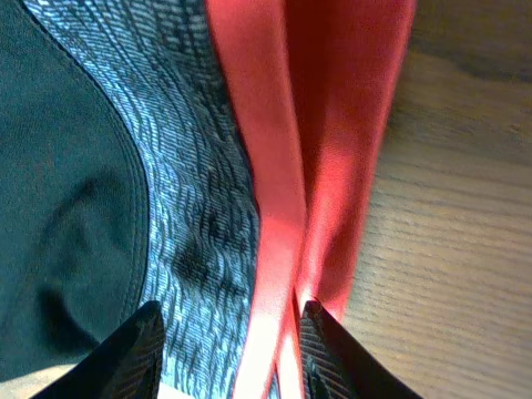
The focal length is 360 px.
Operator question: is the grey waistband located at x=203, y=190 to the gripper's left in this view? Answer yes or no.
Yes
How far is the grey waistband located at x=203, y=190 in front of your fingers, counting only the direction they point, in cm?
Around 4.6 centimeters forward.
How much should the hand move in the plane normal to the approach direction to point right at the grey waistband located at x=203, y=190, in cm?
The gripper should go 1.1 centimeters left and 2.0 centimeters up.
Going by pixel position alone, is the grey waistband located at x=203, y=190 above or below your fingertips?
The grey waistband located at x=203, y=190 appears above the fingertips in the image.
